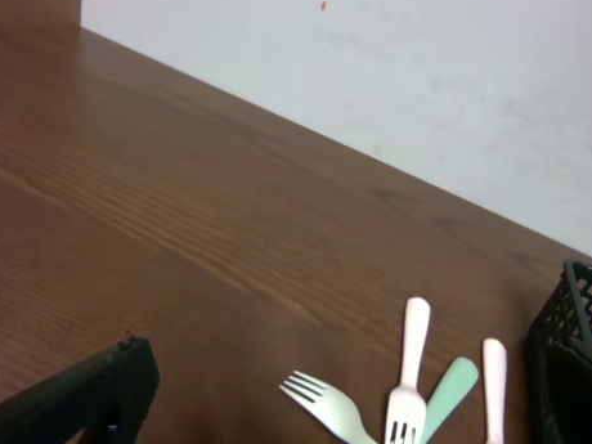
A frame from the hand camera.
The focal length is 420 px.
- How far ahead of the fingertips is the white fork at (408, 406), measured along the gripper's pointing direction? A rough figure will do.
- 14 cm
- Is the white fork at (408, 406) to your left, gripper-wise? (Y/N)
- N
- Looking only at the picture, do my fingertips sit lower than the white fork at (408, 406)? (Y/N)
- N
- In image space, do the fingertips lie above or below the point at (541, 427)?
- above
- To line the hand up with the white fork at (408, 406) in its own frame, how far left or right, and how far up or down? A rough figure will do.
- 4 cm to the right and 18 cm down
